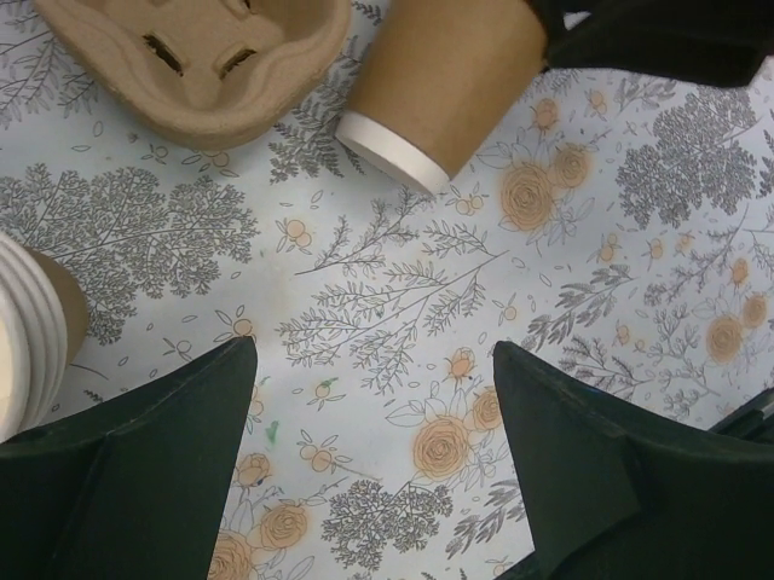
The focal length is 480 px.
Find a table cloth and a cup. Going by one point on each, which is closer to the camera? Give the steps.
Table cloth: pixel (600, 238), depth ≈ 33.3 cm
Cup: pixel (450, 63), depth ≈ 20.0 cm
Comparison: 20.0 < 33.3
Closer: cup
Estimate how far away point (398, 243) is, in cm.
28.4
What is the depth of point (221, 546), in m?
0.26
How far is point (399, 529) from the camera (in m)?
0.30
